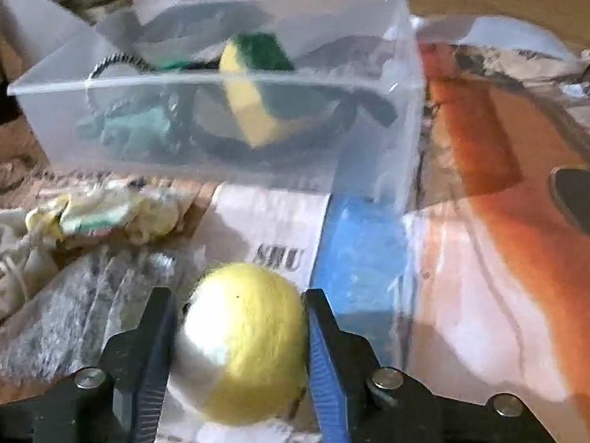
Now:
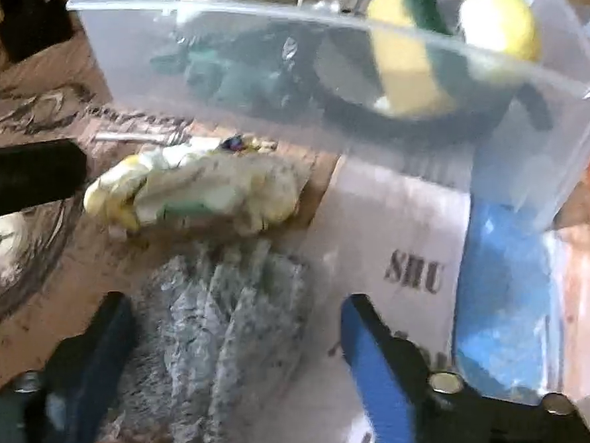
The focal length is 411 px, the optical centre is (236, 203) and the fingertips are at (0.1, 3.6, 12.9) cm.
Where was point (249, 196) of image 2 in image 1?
[139, 216]
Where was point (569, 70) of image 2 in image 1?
[385, 73]
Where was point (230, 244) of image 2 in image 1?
[124, 248]
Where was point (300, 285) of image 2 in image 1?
[172, 273]
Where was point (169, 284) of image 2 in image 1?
[81, 273]
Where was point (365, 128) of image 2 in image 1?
[239, 157]
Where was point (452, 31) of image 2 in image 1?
[296, 66]
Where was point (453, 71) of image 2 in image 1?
[283, 98]
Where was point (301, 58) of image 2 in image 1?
[182, 110]
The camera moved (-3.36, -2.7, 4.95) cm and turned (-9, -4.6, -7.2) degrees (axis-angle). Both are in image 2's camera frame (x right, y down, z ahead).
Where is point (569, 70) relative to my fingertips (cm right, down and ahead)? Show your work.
Match in image 1: (385, 73)
Lens distortion: too large to triangulate
Estimated depth ≈ 13.1 cm
Right of the camera ≈ 15.0 cm
Down from the camera ≈ -5.9 cm
From the fingertips = (right, down, depth) - fingertips = (15.0, -5.9, 13.1) - (0.1, 3.6, 12.9) = (14.9, -9.5, 0.2) cm
Between the fingers? no
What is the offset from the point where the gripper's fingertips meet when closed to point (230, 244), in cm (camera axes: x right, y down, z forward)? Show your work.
Match in image 1: (124, 248)
Lens distortion: small
Without the rotation = (124, 248) rotated by (9, 4.6, 7.2) degrees = (158, 171)
Parallax in y = 171 - 244 = -73 px
Pixels from centre = 171 - 203 = -32 px
Depth = (focal length * move down - pixels from centre * move ahead) / parallax = (411 * (-2.7) - (-32) * 4.95) / (-73) = (-1109.7 - (-158.4)) / (-73) = -951.3 / (-73) = 13.0 cm
Right of the camera = (x - centre x) * depth / focal length = (230 - 236) * 13.0 / 411 = -0.2 cm
Down from the camera = (y - centre y) * depth / focal length = (244 - 203) * 13.0 / 411 = 1.3 cm
From the fingertips = (right, down, depth) - fingertips = (-0.2, 1.3, 13.0) - (0.1, 3.6, 12.9) = (-0.3, -2.3, 0.1) cm
Between the fingers? no
